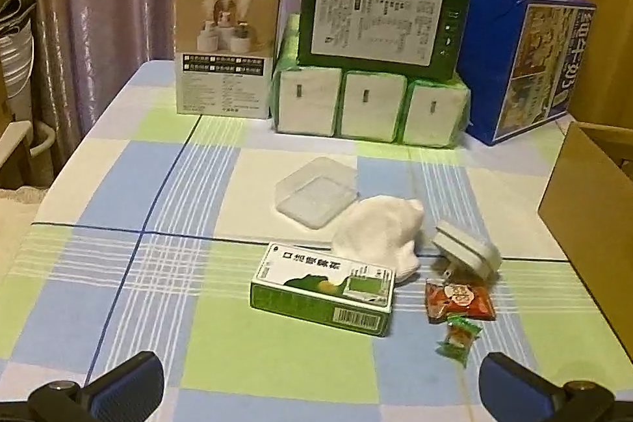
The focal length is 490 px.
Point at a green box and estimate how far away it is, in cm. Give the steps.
Location: (324, 296)
Edge pixels: (255, 273), (392, 303)
Apparent size = √((392 - 255)² + (303 - 273)²) = 140 px
Actual size ≈ 11.4 cm
Depth = focal length × actual size / apparent size = 490 × 11.4 / 140 = 39.9 cm
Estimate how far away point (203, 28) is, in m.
0.57
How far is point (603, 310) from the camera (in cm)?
43.8
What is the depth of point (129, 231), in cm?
46.0
